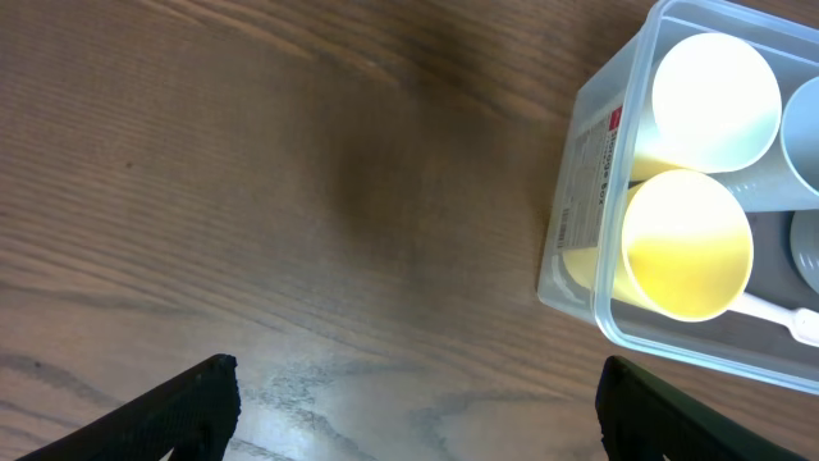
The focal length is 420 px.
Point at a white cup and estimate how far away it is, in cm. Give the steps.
Location: (712, 109)
Edges: (706, 33), (706, 172)
Size in the image = 172 - 33 = 139 px
Actual size ≈ 7.4 cm
Distance from the camera = focal length · actual size / size in the image = 420 · 7.4 / 139 = 22.4 cm
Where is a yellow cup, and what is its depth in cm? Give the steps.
Location: (686, 245)
Edges: (675, 318), (698, 172)
Size in the image = √((698 - 675)² + (318 - 172)²) = 148 px
Actual size ≈ 7.7 cm
Distance from the camera = focal length · actual size / size in the image = 420 · 7.7 / 148 = 21.9 cm
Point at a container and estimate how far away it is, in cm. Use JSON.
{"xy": [737, 345], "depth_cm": 30.8}
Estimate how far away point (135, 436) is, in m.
0.06
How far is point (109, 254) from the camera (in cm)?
25.6
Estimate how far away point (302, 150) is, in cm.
27.7
